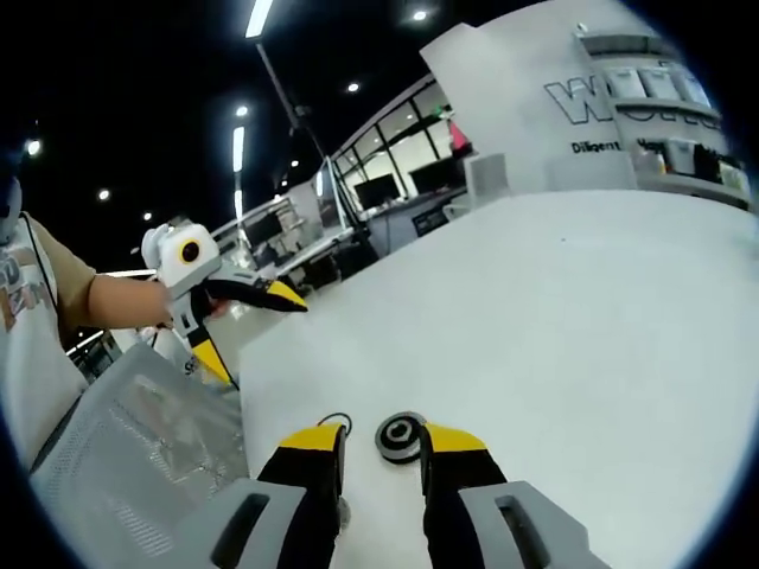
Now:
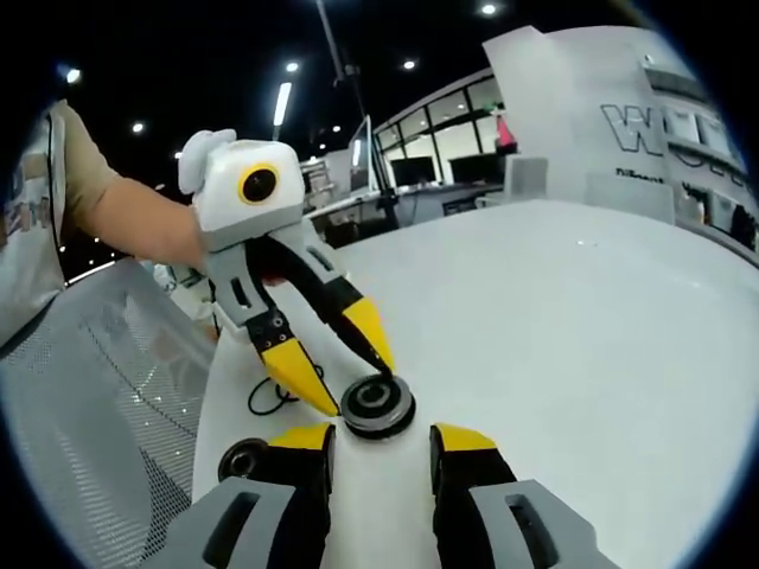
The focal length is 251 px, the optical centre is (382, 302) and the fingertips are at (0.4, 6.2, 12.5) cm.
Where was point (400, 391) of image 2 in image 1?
[419, 425]
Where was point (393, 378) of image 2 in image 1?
[411, 414]
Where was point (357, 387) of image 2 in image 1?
[386, 425]
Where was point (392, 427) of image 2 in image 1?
[415, 454]
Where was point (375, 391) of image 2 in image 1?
[400, 428]
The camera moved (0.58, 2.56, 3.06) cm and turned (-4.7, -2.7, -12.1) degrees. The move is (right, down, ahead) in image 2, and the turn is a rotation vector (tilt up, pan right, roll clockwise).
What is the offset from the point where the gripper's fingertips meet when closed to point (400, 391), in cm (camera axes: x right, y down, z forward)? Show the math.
Match in image 1: (419, 425)
Lens distortion: too large to triangulate
Depth ≈ 13.6 cm
Right of the camera ≈ 1.0 cm
Down from the camera ≈ 5.1 cm
From the fingertips = (right, down, depth) - fingertips = (1.0, 5.1, 13.6) - (0.4, 6.2, 12.5) = (0.6, -1.1, 1.1) cm
Is that point where the fingertips would close? maybe
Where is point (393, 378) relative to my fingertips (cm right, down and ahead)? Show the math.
Match in image 1: (411, 414)
Lens distortion: too large to triangulate
Depth ≈ 14.6 cm
Right of the camera ≈ 0.7 cm
Down from the camera ≈ 4.6 cm
From the fingertips = (right, down, depth) - fingertips = (0.7, 4.6, 14.6) - (0.4, 6.2, 12.5) = (0.3, -1.6, 2.1) cm
Is that point where the fingertips would close? no
